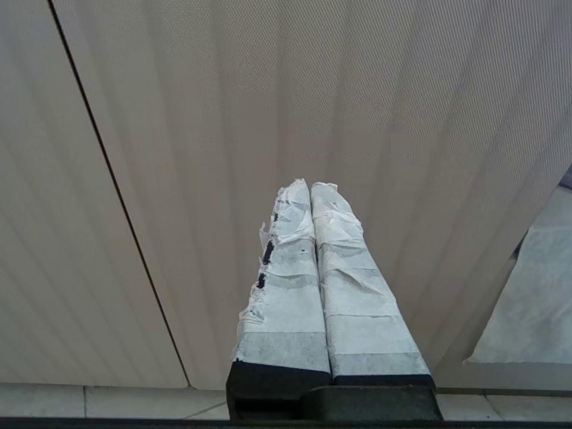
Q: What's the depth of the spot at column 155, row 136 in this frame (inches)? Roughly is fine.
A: 12 in
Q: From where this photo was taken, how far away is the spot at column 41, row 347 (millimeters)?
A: 584 mm
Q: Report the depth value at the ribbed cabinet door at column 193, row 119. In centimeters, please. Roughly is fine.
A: 31 cm
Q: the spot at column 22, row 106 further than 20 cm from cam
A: yes
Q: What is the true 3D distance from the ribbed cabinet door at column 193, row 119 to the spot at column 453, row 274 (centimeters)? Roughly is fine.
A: 33 cm
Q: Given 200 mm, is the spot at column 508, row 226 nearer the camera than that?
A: no
